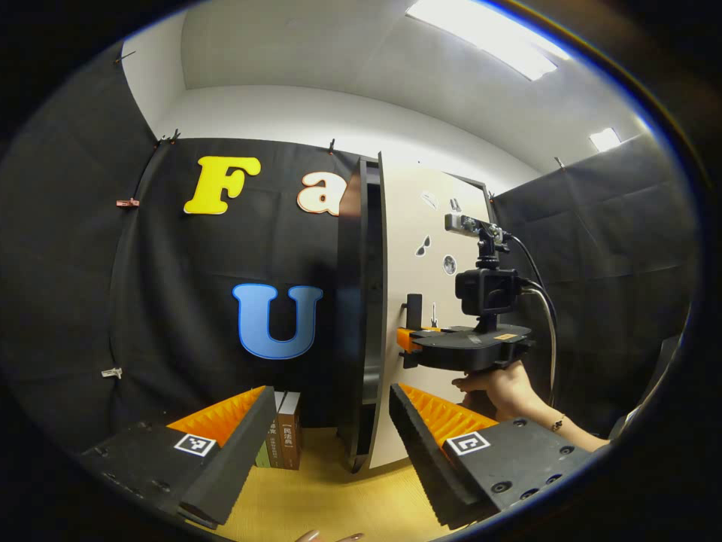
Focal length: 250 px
Depth estimate for the spot at (352,248), please.
A: 112.4 cm
B: 59.9 cm
C: 17.0 cm
D: 31.9 cm

B: 59.9 cm

So how far away from us is the spot at (259,117) in this picture?
A: 74.1 cm
B: 104.2 cm
C: 146.5 cm
D: 52.7 cm

B: 104.2 cm

Please tell me the depth of the spot at (188,275) as seen from the camera.
A: 24.4 cm
B: 68.7 cm
C: 40.9 cm

B: 68.7 cm

The spot at (135,268) vs the spot at (183,135): is the first one farther from the camera?
A: Yes
B: No

B: No

Depth of the spot at (244,190) from the viewer?
A: 83.4 cm
B: 252.0 cm
C: 48.0 cm
D: 145.0 cm

A: 83.4 cm

how far between the spot at (135,268) and the spot at (183,135)
A: 59.2 cm
B: 85.7 cm

B: 85.7 cm

In this picture, how far from the camera is the spot at (250,278)?
A: 79.7 cm
B: 128.8 cm
C: 208.2 cm
D: 49.3 cm

A: 79.7 cm

